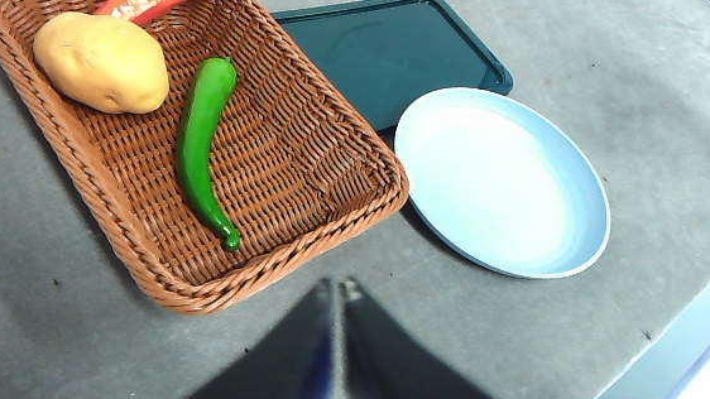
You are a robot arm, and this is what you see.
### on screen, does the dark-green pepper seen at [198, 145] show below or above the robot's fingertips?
above

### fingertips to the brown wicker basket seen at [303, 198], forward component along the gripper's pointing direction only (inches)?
11.1

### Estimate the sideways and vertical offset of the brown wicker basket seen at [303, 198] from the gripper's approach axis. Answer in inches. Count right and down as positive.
-1.0, 3.6

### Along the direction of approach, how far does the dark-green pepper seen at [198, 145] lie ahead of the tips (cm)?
27.0

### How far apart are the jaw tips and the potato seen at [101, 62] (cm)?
30.6

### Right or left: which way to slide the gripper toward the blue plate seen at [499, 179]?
right

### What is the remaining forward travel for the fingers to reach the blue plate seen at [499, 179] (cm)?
37.1

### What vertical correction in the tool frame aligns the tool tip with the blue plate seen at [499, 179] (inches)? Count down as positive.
4.3

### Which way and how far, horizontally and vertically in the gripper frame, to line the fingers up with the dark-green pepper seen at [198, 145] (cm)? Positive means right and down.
-9.7, 4.6

